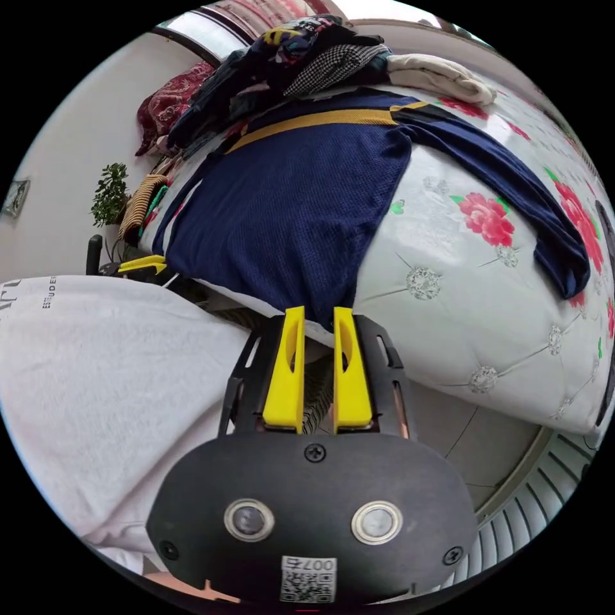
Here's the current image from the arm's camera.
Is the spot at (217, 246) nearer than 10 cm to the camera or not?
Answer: no
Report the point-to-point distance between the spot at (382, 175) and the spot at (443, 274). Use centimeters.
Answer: about 15 cm
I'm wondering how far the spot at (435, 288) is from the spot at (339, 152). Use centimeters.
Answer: about 26 cm
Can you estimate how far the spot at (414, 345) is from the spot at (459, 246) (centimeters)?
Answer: about 12 cm
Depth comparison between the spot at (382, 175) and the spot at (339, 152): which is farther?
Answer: the spot at (339, 152)
